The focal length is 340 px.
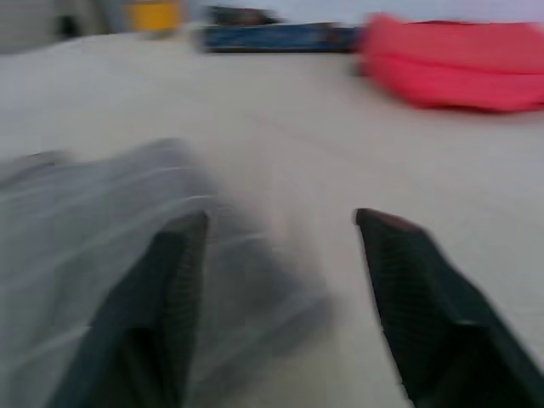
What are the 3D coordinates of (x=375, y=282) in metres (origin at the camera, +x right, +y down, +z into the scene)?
(0.028, 0.020, 0.087)

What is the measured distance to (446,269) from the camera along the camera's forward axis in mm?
67

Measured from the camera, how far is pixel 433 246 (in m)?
0.073

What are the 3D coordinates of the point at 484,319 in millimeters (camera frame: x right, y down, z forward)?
(40, 21, 61)

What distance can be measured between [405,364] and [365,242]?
3.4 centimetres

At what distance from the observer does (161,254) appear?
0.071 metres

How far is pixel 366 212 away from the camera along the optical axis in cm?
9.9

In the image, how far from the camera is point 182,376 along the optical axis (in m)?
0.069

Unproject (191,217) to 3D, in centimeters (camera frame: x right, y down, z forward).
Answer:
(-2.1, 0.3, 9.2)

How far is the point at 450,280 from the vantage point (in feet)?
0.214

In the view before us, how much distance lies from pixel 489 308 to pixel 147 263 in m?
0.067

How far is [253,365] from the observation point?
120 millimetres

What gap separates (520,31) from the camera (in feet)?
1.381

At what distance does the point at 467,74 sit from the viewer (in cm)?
33.8
